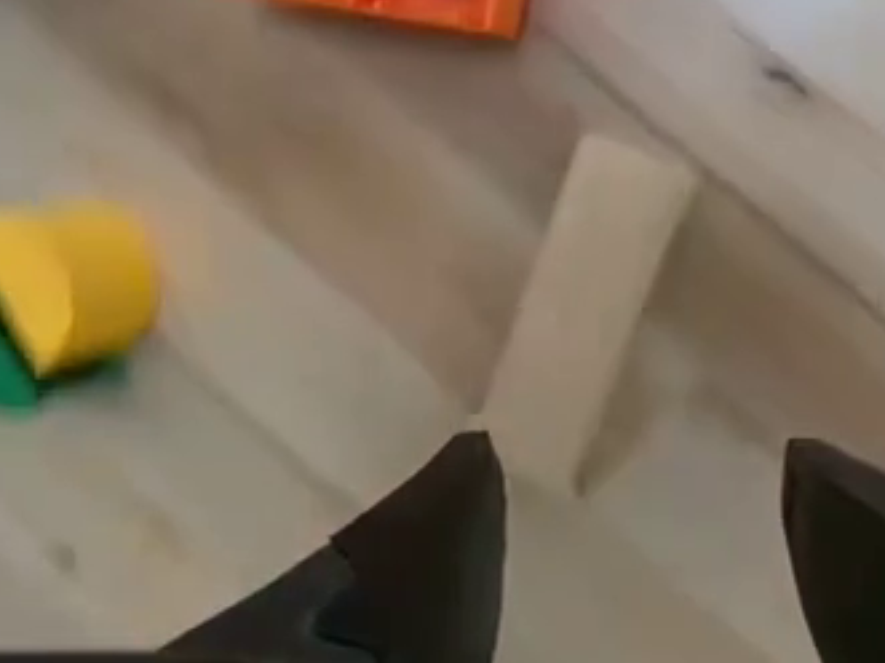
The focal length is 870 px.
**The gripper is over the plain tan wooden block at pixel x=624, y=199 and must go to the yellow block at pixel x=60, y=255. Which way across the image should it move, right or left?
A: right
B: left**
B

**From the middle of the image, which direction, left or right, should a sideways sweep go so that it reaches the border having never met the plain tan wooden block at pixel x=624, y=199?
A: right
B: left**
B

